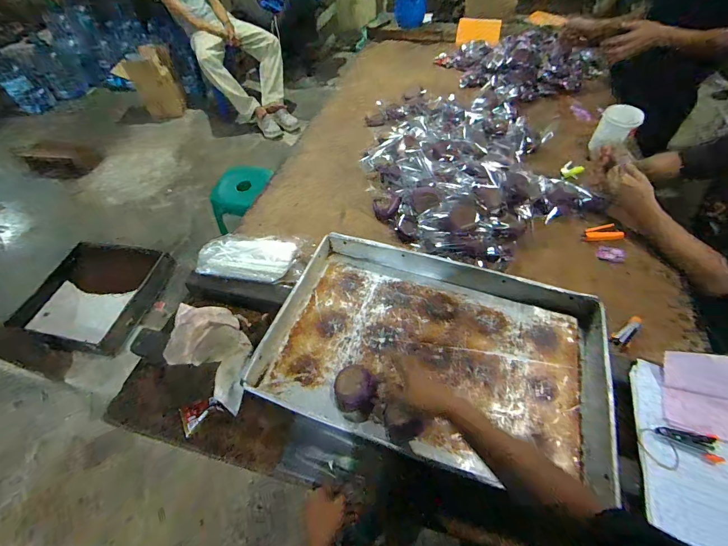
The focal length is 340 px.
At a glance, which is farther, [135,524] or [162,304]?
[162,304]

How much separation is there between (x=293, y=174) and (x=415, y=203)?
455 millimetres

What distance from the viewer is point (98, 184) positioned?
2.002 metres

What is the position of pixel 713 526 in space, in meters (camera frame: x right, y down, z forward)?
(0.535, 0.388, 0.517)

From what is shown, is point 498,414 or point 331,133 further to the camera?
point 331,133

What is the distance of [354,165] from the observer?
1139 millimetres

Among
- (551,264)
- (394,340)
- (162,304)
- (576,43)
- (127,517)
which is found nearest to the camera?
(394,340)

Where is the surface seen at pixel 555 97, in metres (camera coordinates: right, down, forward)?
(0.764, -0.702, 1.345)

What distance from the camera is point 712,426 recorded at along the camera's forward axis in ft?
1.950

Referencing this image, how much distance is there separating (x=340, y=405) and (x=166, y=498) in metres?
1.067

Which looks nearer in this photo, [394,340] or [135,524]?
[394,340]

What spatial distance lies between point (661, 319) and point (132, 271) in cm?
212.8

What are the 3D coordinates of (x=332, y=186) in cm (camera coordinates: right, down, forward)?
(-10.0, -28.1, 108.8)

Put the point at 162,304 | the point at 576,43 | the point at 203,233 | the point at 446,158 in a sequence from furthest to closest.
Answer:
the point at 203,233
the point at 162,304
the point at 576,43
the point at 446,158

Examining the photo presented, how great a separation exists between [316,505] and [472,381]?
352mm

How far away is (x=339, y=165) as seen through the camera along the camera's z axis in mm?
1154

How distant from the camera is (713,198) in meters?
1.049

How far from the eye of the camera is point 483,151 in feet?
3.603

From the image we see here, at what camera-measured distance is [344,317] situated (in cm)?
75.2

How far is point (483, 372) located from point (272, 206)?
74.8 centimetres

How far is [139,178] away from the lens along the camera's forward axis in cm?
211.1

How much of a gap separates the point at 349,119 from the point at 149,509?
1609 millimetres

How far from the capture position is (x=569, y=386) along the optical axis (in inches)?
25.65
